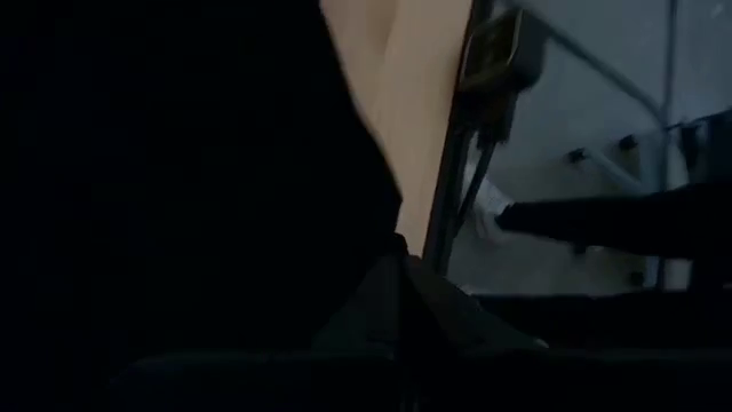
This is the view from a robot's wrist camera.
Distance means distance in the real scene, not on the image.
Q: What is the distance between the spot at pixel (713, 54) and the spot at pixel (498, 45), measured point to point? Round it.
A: 3.0 meters
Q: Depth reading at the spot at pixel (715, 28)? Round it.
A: 2.3 meters
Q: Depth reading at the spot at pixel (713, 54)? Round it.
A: 2.2 meters
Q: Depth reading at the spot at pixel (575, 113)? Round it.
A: 1.6 meters
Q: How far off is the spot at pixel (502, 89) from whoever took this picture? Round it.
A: 0.2 meters
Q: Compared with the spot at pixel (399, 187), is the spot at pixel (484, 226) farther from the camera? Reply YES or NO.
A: YES
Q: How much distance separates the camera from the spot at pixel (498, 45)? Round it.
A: 0.2 meters
